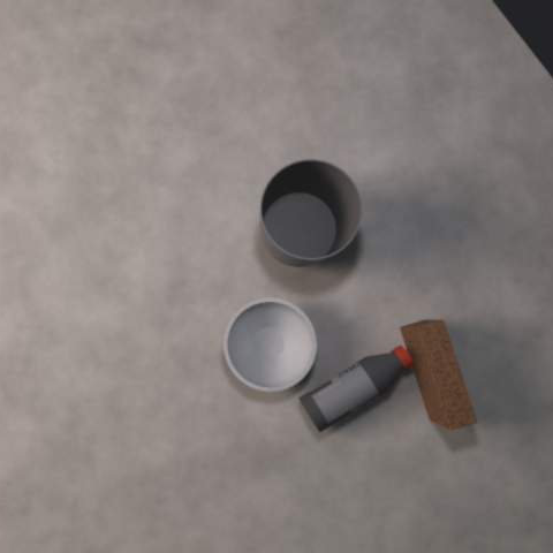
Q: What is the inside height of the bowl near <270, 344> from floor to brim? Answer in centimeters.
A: roughly 4.3 centimetres
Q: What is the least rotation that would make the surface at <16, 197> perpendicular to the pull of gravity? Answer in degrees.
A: roughly 0°
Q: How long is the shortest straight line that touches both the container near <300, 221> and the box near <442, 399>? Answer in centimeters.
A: roughly 13.1 centimetres
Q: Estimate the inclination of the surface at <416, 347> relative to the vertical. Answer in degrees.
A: roughly 0°
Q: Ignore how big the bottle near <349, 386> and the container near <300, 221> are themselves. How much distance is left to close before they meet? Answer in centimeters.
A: roughly 13.6 centimetres
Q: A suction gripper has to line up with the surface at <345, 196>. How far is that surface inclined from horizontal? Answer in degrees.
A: roughly 88°
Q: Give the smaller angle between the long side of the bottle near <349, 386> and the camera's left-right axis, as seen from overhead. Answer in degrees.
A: roughly 32°
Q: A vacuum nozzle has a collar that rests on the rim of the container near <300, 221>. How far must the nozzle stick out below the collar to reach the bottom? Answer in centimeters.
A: roughly 13.1 centimetres
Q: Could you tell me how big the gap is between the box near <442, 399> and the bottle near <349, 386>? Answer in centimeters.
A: roughly 0.5 centimetres
